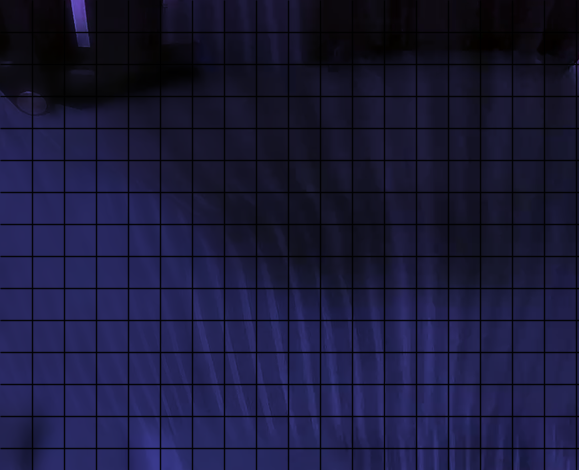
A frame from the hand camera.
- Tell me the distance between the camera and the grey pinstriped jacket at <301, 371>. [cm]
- 12.5 cm
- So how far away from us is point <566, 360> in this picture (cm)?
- 10.7 cm
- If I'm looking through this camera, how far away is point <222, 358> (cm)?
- 12.9 cm
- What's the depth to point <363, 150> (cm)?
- 9.4 cm
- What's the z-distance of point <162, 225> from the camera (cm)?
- 12.2 cm
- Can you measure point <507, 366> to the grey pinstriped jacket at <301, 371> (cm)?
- 6.6 cm
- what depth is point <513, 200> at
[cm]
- 9.5 cm
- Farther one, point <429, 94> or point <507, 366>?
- point <507, 366>
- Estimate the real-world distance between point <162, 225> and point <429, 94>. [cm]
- 8.4 cm
